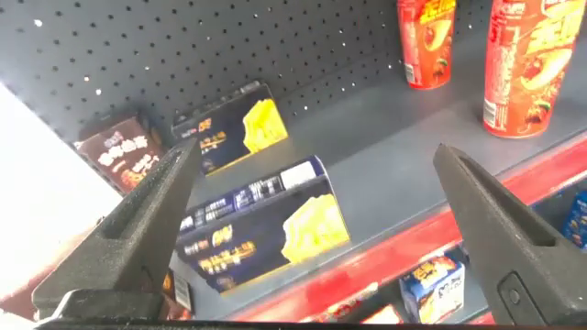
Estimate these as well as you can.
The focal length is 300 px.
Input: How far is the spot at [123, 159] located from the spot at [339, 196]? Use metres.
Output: 0.310
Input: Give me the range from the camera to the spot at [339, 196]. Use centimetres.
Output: 38.5
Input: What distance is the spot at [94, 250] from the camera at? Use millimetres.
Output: 68
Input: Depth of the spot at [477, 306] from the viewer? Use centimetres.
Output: 59.5
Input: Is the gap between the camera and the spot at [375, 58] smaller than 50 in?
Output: Yes.
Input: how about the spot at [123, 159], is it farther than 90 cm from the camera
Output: No.
